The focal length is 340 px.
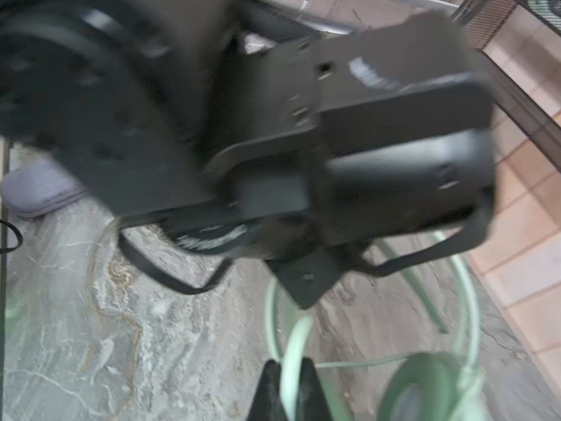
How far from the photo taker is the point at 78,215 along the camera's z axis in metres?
0.461

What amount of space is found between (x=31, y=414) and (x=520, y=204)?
740mm

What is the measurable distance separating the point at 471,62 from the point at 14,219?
51.3 centimetres

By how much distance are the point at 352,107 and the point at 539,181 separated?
0.641 metres

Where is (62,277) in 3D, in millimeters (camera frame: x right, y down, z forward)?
(-256, 72, 418)

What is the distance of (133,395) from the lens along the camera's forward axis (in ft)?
1.258

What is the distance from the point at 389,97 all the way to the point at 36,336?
43.5 centimetres

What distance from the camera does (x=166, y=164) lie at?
9.5cm

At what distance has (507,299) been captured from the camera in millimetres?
650

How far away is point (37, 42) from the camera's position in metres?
0.068

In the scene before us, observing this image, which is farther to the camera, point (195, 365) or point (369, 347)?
point (369, 347)

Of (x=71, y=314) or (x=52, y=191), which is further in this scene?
(x=52, y=191)

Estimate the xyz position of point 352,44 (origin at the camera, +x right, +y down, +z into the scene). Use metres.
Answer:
(0.024, -0.051, 0.108)

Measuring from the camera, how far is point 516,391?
1.791 feet

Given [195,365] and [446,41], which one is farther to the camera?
[195,365]

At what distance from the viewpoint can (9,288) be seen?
0.395 m

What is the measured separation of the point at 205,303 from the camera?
0.457 metres
